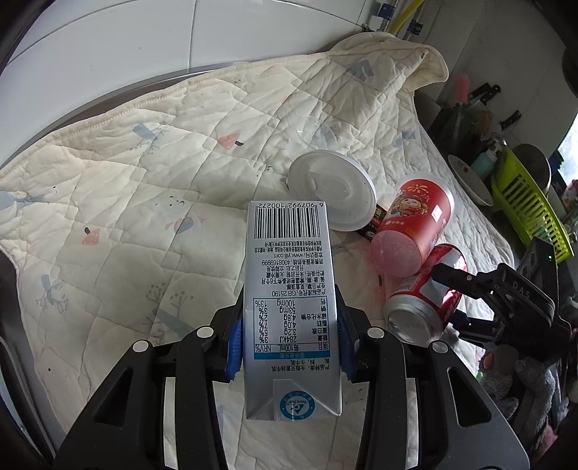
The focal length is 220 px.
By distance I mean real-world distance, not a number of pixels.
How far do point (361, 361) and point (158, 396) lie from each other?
0.235ft

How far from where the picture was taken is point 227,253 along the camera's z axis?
203 mm

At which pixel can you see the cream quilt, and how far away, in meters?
[145,181], 0.214 meters

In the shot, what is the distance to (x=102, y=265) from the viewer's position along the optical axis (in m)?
0.158

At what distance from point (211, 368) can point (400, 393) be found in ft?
0.198

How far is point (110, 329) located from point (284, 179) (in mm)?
255

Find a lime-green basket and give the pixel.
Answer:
(527, 213)

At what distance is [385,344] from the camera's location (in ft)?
0.223

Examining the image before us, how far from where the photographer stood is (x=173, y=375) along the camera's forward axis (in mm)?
61

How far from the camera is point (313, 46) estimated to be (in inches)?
11.13

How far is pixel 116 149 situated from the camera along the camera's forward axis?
0.170 metres

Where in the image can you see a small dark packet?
(374, 226)

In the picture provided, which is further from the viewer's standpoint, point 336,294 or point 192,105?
point 192,105

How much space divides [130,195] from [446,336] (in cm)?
40.9

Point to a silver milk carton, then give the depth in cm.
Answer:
(291, 300), 9.3 cm

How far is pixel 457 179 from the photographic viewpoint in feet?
1.359

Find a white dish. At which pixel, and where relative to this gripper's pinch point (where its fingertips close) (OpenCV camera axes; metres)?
[470,179], offset (0.526, -0.193, 0.353)

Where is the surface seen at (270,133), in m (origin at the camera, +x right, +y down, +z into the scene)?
(-0.029, -0.142, 0.296)

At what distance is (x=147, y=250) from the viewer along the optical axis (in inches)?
7.19

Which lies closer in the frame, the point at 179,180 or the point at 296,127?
the point at 179,180

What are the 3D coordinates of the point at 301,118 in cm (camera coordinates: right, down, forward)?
(1.6, -17.7, 31.0)

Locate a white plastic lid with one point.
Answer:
[332, 195]

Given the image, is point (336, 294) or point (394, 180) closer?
point (336, 294)
